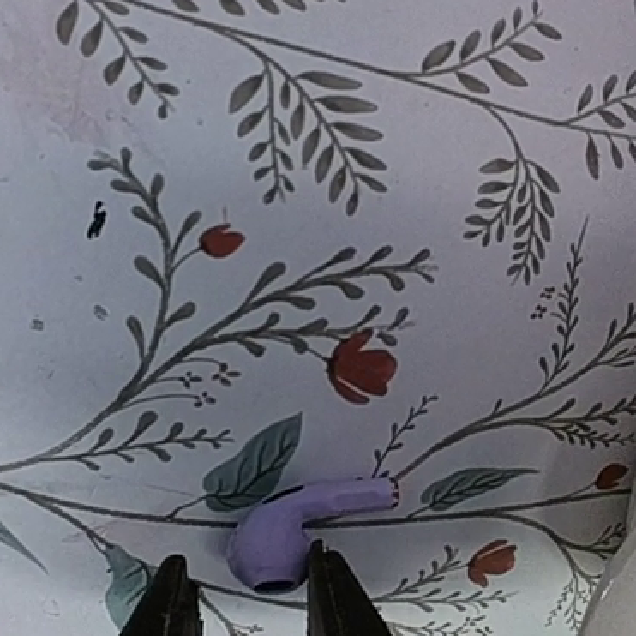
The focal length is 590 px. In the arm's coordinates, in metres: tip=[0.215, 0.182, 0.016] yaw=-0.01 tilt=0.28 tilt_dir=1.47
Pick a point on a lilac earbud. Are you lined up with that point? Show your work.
Lilac earbud: at (270, 544)
Spot straight below the gripper: (251, 567)
Gap right in the image ≈ 0.003 m
Gap up in the image ≈ 0.004 m
Image right, in the arm's axes = (cos(yaw), sin(yaw)) = (cos(-0.01), sin(-0.01)) = (1.000, -0.010)
Image up, in the arm's axes = (-sin(yaw), cos(yaw)) = (0.010, 1.000)
Move = gap right × image right + gap up × image up = 0.003 × (1.000, -0.010) + 0.004 × (0.010, 1.000) = (0.003, 0.004) m
Goal = tip + move = (0.215, 0.182) + (0.003, 0.004) = (0.218, 0.186) m
Length of the move = √(0.003² + 0.004²) = 0.005 m
Lined up (within 0.02 m)? 0.005 < 0.02, so yes
